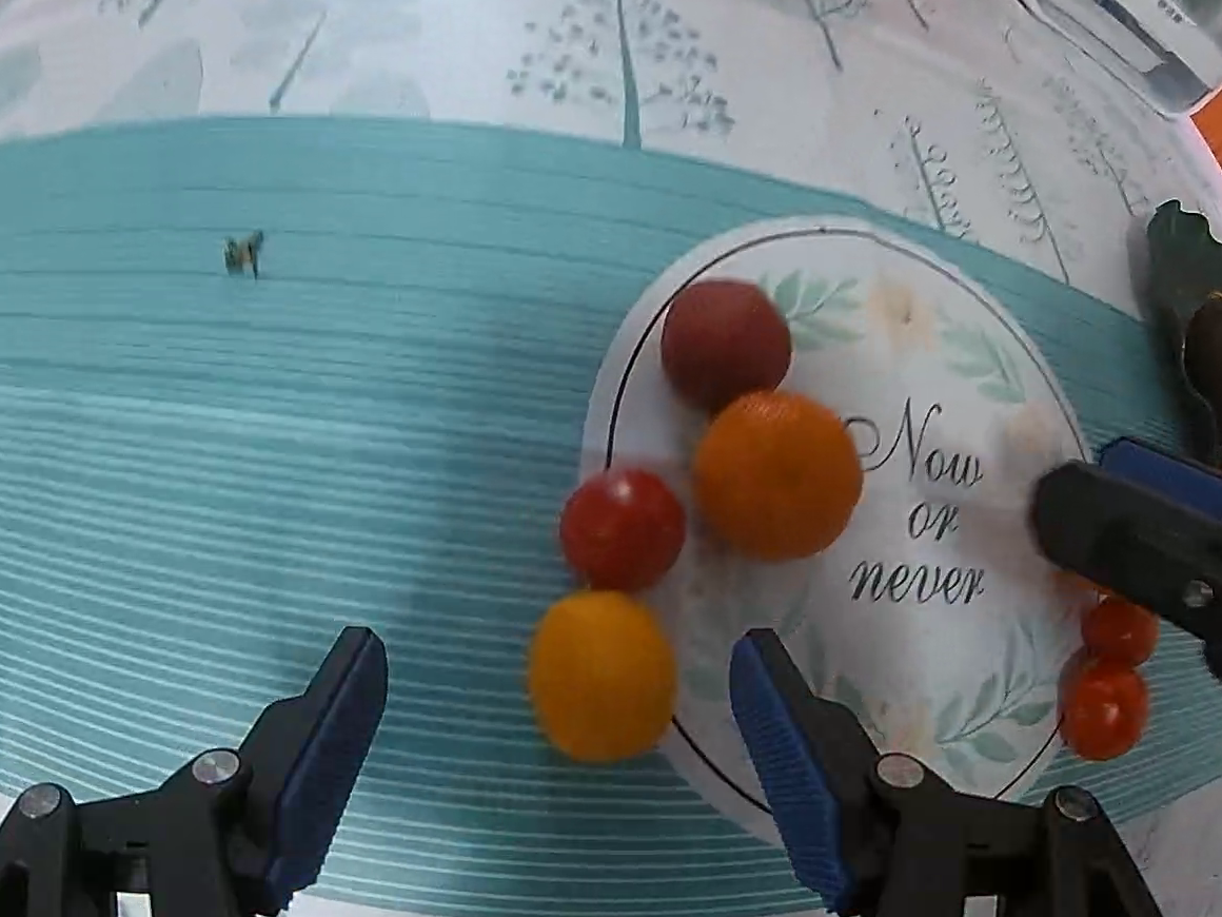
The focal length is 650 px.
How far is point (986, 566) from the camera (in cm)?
16.8
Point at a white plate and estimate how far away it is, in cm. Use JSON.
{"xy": [931, 620], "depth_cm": 16.1}
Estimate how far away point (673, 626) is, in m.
0.153
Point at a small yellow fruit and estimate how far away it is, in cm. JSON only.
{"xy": [604, 667], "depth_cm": 12.1}
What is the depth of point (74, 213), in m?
0.168
